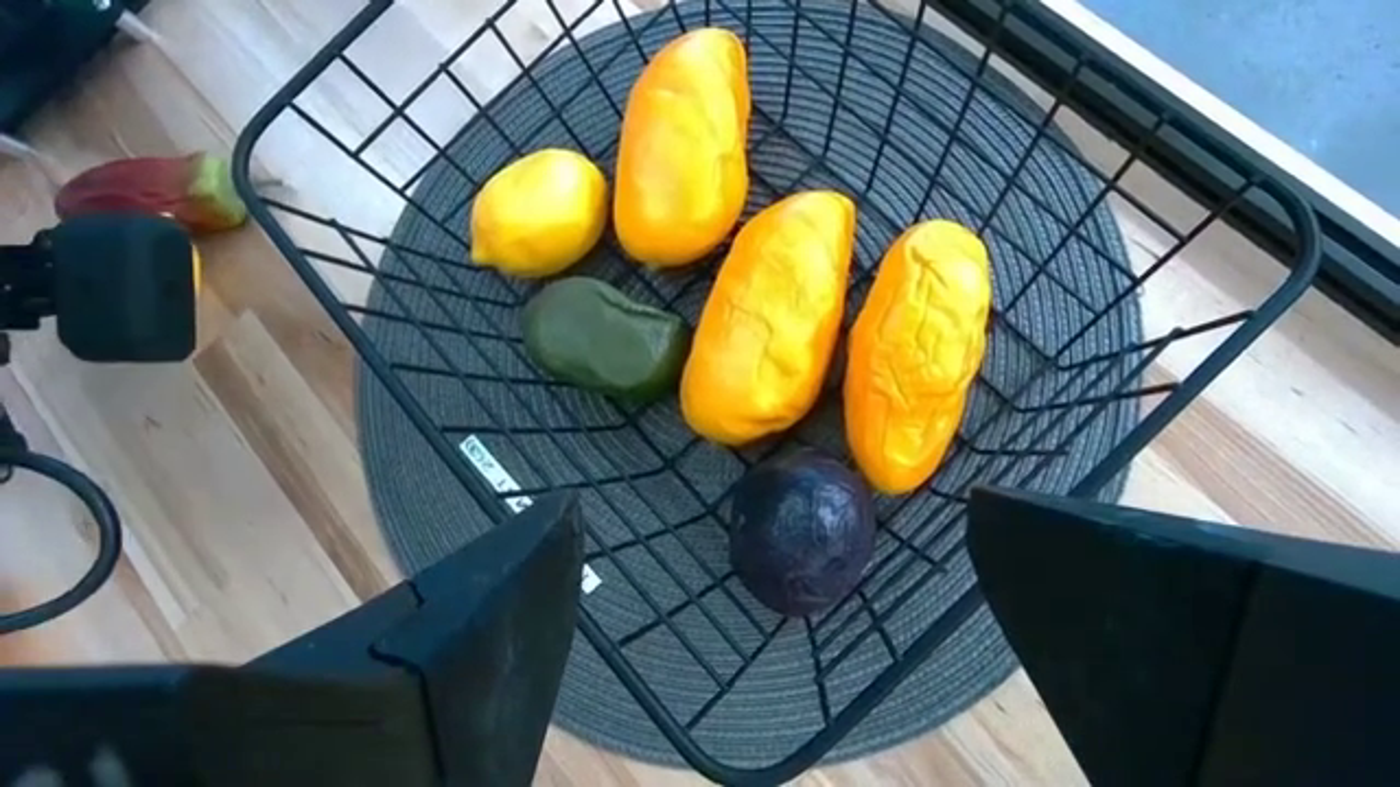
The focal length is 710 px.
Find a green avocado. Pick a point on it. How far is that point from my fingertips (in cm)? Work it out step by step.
Where the fingertips would meet: pixel (778, 515), depth ≈ 10.9 cm
Green avocado: pixel (602, 339), depth ≈ 30.1 cm
Ahead = object depth - fingertip depth = 30.1 - 10.9 = 19.2 cm
Right of the fingertips ≈ -5.6 cm
Down from the fingertips ≈ -4.2 cm
Total distance = sqrt(ahead^2 + right^2 + down^2) = sqrt(19.2^2 + (-5.6)^2 + (-4.2)^2) = 20.4 cm
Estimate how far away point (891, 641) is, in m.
0.301
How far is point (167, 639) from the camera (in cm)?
35.9
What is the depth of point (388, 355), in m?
0.370
